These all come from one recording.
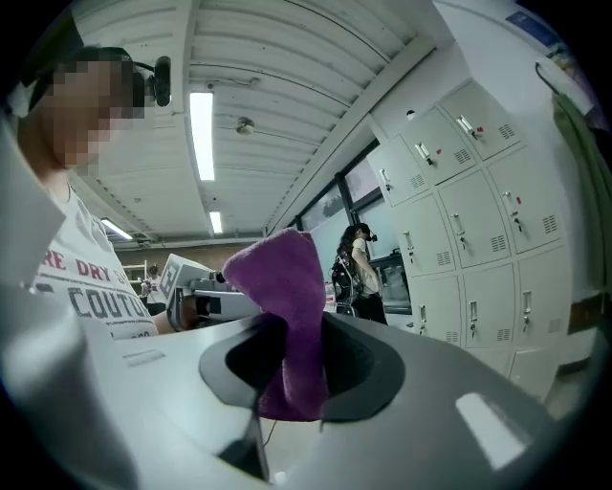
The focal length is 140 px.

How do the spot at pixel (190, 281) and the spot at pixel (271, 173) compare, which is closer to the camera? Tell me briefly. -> The spot at pixel (190, 281), by the look of it.
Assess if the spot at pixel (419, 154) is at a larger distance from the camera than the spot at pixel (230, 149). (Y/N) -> N
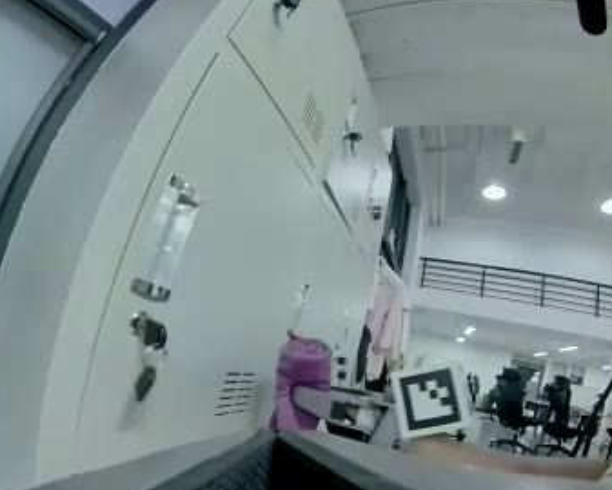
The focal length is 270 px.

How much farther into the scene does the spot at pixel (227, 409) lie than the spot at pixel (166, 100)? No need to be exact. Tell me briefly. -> 4 inches behind.
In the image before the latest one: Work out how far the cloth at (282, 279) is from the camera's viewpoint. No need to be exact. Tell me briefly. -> Maybe 3 inches.
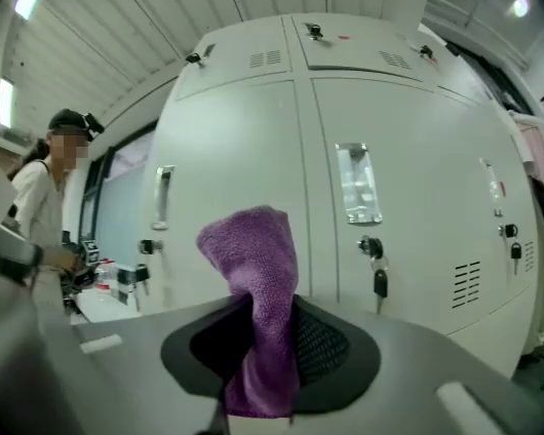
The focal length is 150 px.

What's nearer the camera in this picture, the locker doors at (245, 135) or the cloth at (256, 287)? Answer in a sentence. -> Pretty sure it's the cloth.
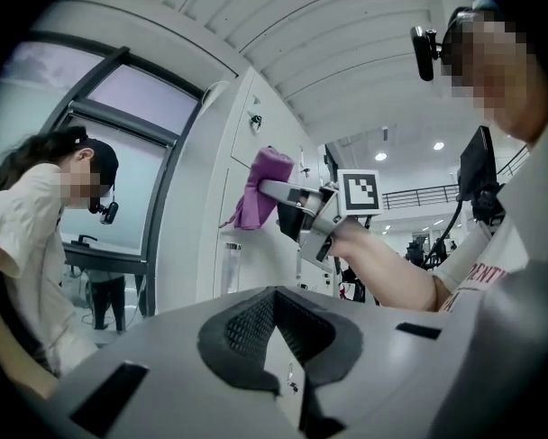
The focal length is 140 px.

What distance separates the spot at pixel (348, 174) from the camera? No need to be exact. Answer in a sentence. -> It's roughly 7 inches from the lens.
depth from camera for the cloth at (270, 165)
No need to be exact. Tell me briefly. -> About 8 inches from the camera.
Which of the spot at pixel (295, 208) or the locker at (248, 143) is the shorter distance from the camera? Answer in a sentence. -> That's the spot at pixel (295, 208).
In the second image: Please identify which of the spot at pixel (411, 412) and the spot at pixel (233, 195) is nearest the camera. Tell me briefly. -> Should be the spot at pixel (411, 412).
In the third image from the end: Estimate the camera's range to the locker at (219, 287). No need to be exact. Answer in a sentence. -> The camera is 11 inches from the locker at (219, 287).
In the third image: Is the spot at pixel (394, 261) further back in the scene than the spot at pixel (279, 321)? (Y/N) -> Y
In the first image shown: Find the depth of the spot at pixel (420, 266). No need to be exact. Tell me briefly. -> 28 inches, roughly.
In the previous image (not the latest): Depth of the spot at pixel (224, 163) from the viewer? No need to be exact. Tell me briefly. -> About 8 inches.
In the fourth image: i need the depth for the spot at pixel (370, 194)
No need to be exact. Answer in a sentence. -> I'd say 6 inches.
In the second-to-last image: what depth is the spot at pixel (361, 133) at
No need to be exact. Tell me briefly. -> 7 inches, roughly.
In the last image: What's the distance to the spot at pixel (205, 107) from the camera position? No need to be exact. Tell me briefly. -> Roughly 34 inches.
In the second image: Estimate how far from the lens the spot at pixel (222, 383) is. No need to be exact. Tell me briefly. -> Roughly 12 inches.
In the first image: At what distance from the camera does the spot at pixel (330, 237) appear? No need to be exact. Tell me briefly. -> About 108 inches from the camera.
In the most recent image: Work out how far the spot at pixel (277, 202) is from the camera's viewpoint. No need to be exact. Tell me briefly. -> About 9 inches from the camera.
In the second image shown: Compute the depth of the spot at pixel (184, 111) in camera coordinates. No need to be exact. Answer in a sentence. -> It's roughly 9 inches from the lens.
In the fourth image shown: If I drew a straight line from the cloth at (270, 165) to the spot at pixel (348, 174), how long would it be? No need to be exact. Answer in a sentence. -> They're about 5 inches apart.
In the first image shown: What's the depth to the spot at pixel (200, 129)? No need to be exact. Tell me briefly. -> 39 inches or so.
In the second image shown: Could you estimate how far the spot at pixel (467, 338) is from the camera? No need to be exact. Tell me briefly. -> Approximately 254 inches.
